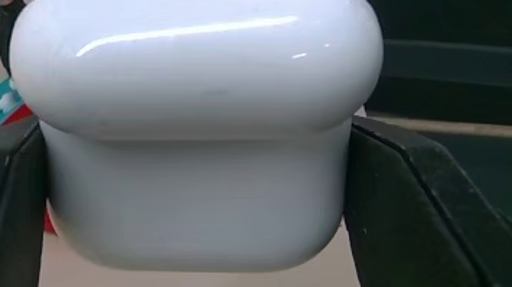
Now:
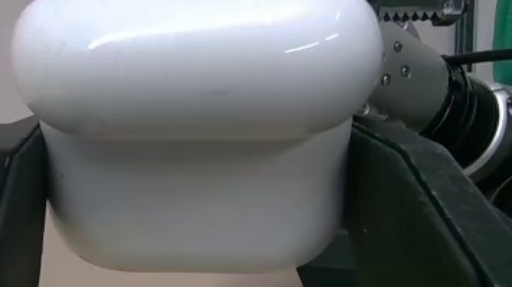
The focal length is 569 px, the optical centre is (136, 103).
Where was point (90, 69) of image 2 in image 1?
moved
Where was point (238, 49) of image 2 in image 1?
moved
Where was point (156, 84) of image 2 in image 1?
moved
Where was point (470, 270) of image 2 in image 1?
on the gripper
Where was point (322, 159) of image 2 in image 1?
on the gripper
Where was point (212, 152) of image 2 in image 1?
moved
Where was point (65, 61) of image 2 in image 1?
moved
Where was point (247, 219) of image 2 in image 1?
moved
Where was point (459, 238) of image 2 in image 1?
on the gripper
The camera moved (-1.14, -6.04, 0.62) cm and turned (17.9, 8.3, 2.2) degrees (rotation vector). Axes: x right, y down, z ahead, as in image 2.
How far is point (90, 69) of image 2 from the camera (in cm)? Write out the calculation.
In image 1: it moved, so can't triangulate
Depth ≈ 7.6 cm
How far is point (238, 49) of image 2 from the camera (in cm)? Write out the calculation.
In image 1: it moved, so can't triangulate
Depth ≈ 7.4 cm
